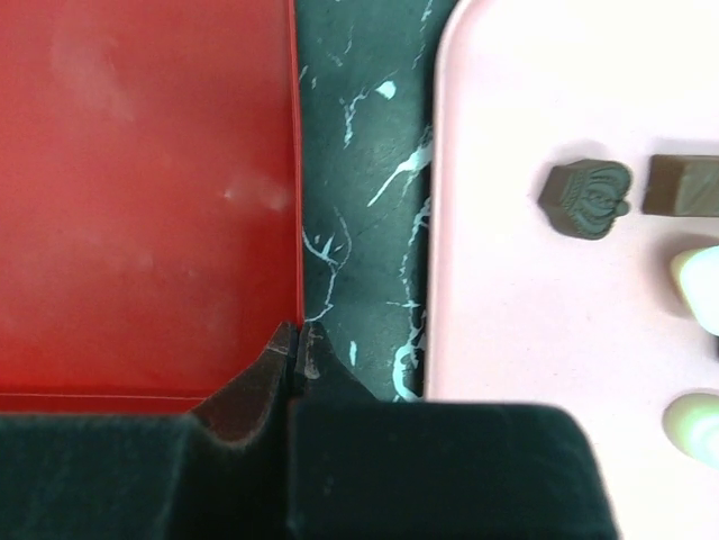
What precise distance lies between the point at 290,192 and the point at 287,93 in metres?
0.031

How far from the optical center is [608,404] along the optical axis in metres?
0.198

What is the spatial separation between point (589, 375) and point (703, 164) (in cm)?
8.4

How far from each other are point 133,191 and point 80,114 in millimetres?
29

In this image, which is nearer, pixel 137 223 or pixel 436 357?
pixel 137 223

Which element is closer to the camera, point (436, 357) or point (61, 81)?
point (61, 81)

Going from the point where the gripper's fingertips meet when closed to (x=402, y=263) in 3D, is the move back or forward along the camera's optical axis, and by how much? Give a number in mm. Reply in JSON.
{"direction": "forward", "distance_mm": 32}

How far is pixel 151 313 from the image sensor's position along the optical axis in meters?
0.159

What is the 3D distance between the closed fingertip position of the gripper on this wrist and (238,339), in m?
0.029

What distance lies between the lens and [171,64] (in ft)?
0.482

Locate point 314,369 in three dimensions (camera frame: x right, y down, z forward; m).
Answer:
(-0.010, 0.021, 0.100)

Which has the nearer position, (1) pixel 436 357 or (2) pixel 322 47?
(2) pixel 322 47

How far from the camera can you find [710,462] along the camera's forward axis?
19.8cm

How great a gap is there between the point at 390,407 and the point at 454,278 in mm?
149

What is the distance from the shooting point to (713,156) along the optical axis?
17.1cm

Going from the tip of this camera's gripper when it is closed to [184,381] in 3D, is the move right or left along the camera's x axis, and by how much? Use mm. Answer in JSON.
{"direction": "left", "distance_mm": 42}

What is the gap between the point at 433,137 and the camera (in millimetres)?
160

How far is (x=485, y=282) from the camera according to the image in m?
0.181

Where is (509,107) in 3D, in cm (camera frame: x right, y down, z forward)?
(5.0, -5.4, 16.6)

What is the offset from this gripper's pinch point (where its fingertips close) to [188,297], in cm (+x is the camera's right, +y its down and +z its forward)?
(-3.9, -1.0, 1.2)

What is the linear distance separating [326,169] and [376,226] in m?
0.027

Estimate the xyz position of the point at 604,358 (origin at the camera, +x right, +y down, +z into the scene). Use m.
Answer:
(0.094, 0.034, 0.193)

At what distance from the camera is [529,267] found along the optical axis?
0.595 ft

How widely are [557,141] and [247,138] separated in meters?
0.104

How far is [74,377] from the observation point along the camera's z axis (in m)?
0.161
